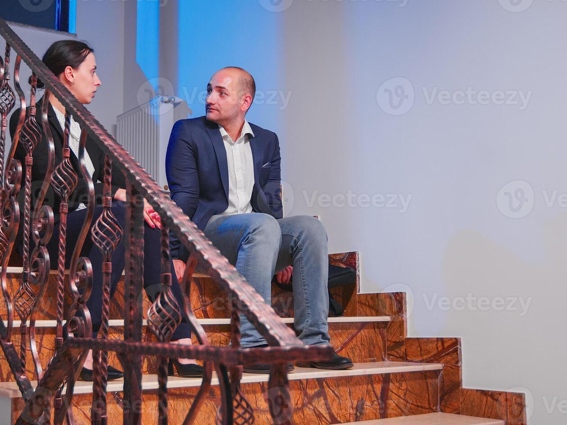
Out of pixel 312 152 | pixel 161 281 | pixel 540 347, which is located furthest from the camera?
pixel 312 152

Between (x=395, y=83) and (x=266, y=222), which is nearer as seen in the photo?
(x=266, y=222)

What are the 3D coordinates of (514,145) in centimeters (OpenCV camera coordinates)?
(85, -25, 249)

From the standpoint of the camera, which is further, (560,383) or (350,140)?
(350,140)

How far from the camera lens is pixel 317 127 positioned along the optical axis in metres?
3.39

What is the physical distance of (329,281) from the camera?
2.87 metres

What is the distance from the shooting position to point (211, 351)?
1.04 meters

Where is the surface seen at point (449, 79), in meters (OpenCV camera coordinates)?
(0.68, -0.55, 2.77)

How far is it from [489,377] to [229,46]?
8.36ft

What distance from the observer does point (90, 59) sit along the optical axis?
7.74ft

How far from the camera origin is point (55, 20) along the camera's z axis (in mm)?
4886

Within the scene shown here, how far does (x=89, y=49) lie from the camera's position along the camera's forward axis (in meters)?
2.36

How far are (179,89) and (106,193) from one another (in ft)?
10.9

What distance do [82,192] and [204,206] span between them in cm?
50

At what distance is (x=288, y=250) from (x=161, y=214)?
132 centimetres

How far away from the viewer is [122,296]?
2.20 m

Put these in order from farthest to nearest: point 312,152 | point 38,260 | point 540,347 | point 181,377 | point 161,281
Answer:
point 312,152 > point 540,347 > point 181,377 > point 38,260 > point 161,281

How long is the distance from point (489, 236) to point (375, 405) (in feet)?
2.52

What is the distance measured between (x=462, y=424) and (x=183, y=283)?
136 cm

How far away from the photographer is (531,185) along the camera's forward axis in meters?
2.41

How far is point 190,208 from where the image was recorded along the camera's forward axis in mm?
2576

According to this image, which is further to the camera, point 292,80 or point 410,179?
point 292,80

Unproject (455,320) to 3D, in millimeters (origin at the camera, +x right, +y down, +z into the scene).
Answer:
(663, 417, 2597)
